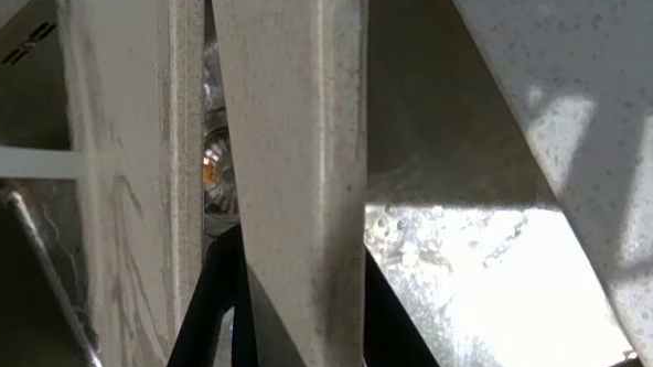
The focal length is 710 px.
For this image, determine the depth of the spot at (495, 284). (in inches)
About 15.3 in from the camera.
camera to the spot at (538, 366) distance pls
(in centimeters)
37.9 cm from the camera.
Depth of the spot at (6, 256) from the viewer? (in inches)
It's about 27.2 in away.
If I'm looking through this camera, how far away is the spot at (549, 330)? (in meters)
The depth is 0.379 m.
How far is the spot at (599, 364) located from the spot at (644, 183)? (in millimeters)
It comes to 94 mm.
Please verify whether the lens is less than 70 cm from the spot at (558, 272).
Yep.
